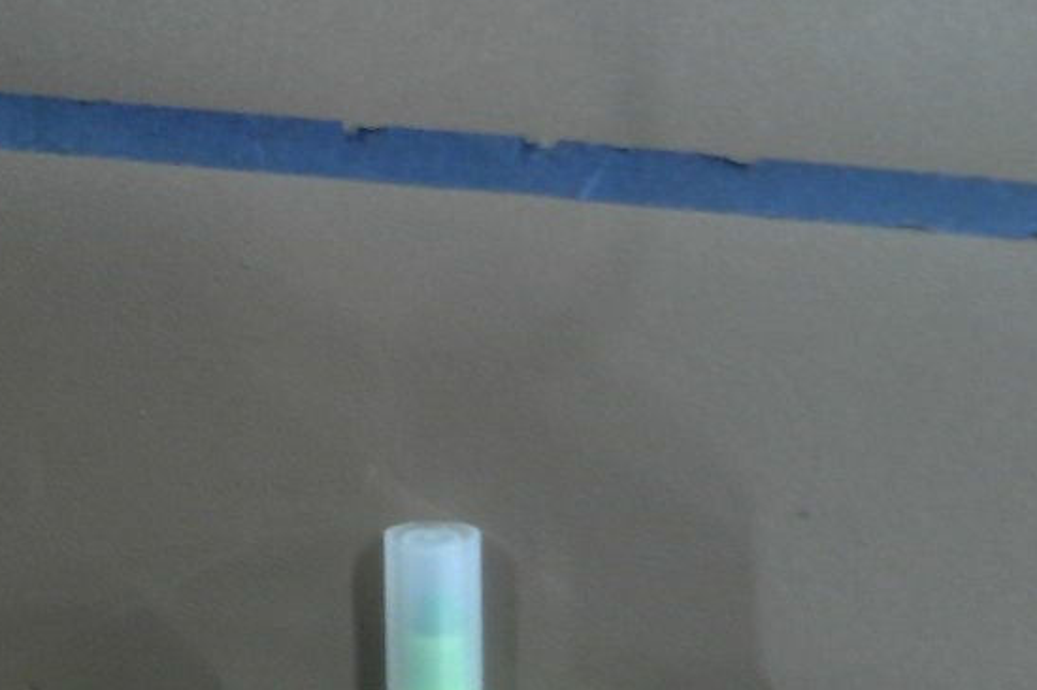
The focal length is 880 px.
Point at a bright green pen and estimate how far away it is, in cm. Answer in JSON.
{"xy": [430, 558], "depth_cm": 14.2}
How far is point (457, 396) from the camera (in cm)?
14.9
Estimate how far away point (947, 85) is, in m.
0.149
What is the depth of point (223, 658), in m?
0.148
